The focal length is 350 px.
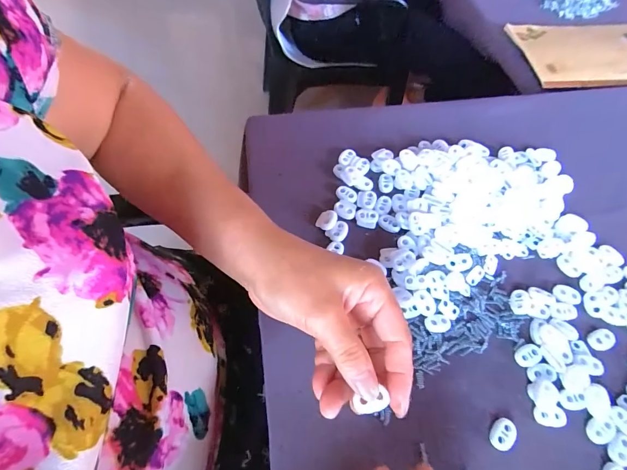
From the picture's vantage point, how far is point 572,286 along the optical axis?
31.7cm

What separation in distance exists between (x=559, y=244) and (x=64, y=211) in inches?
15.42

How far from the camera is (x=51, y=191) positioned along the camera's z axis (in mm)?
172

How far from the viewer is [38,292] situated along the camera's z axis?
0.487ft

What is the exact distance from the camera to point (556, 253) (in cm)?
33.2

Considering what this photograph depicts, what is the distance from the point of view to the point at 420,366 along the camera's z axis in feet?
0.927

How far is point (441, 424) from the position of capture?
0.265 meters

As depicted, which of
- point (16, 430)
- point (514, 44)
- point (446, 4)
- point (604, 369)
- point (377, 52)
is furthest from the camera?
point (377, 52)

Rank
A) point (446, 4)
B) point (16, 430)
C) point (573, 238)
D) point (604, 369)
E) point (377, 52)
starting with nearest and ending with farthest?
1. point (16, 430)
2. point (604, 369)
3. point (573, 238)
4. point (446, 4)
5. point (377, 52)

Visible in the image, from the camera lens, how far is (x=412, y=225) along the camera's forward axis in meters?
0.334

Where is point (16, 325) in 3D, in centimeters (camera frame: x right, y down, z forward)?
(-12.1, 3.7, 14.2)

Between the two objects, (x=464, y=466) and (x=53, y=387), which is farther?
(x=464, y=466)

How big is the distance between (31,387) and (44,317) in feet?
0.098

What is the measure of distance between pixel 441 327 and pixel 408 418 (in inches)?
3.04

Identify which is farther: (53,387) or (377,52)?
(377,52)

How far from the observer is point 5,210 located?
150 mm

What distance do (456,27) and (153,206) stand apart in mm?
680

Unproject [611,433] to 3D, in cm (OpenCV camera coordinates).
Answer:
(22.3, 14.9, 26.2)

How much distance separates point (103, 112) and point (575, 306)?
42.4cm

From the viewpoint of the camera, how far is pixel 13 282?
5.61 inches

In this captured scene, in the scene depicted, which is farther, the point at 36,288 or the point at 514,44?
the point at 514,44

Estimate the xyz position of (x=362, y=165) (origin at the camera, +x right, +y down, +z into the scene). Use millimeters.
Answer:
(52, -73, 371)

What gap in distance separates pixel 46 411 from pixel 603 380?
1.232 feet
